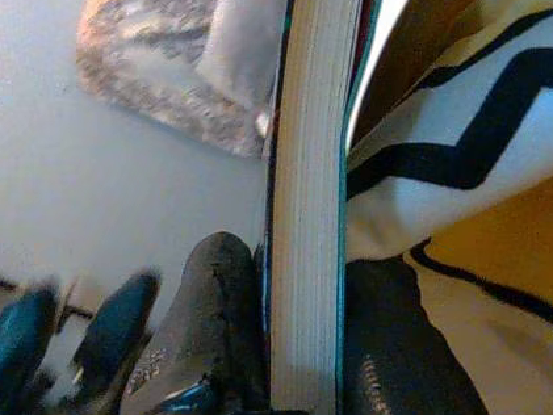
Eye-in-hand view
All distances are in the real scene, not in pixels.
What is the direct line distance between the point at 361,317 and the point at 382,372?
0.010 m
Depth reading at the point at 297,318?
0.067 m
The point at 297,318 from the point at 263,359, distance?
0.007 m
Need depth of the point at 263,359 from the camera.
0.067 m
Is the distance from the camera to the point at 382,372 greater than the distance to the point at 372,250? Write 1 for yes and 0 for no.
0
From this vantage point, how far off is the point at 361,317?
0.071 m
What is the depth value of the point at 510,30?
0.082 m
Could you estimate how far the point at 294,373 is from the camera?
0.066 m
